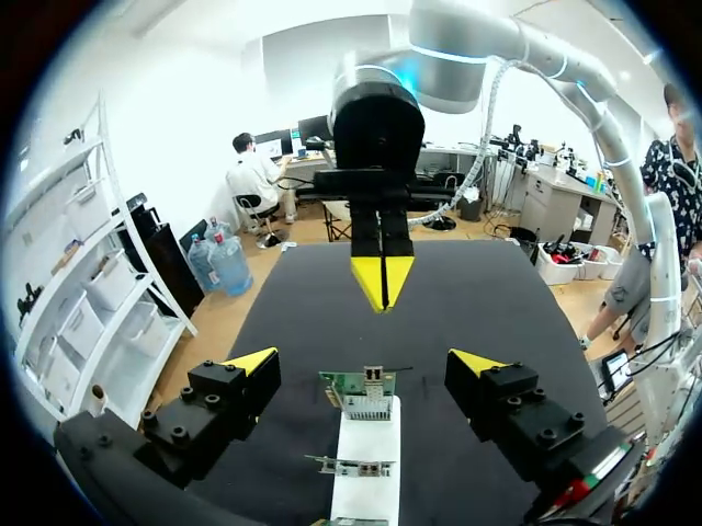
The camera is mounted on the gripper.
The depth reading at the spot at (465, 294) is 44.5 cm.
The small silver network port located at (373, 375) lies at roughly 17.4 cm from the camera.
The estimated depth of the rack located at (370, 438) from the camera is 24.3 cm.
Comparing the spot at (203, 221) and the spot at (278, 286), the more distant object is the spot at (203, 221).
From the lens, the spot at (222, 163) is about 214.1 cm away.
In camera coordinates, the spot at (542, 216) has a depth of 141.0 cm.
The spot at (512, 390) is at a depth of 6.6 cm.
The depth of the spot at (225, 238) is 158.8 cm.
